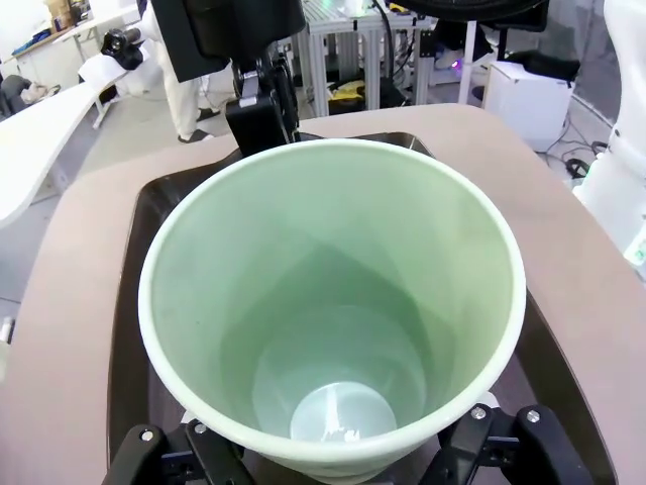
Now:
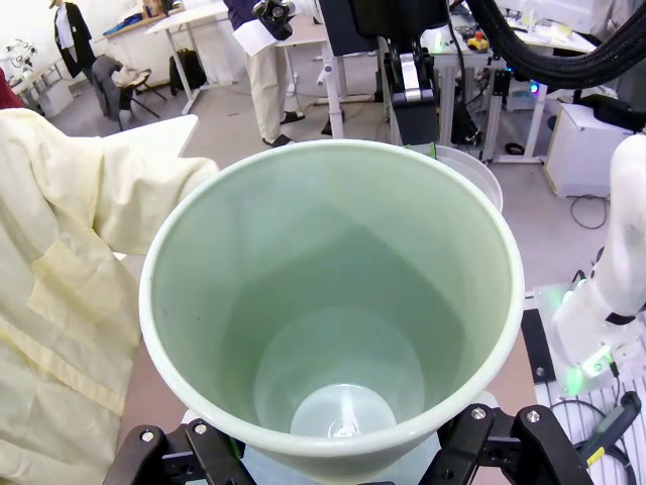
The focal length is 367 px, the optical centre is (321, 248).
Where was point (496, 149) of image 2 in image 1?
hidden
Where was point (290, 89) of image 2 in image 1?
[203, 89]
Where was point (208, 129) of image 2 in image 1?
[122, 138]
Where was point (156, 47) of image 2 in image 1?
[65, 60]
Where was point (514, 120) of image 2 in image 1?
[438, 94]
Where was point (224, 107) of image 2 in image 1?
[136, 115]
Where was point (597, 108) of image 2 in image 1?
[526, 62]
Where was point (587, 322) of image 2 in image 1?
[624, 192]
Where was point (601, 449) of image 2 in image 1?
out of view
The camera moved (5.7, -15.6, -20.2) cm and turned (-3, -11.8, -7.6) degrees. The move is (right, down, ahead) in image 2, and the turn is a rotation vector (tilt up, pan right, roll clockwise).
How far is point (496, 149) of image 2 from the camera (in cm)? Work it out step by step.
In image 1: hidden, so can't triangulate
Depth ≈ 214.1 cm
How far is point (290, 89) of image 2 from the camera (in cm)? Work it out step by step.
In image 1: (203, 89)
Lens distortion: too large to triangulate
Depth ≈ 285.5 cm
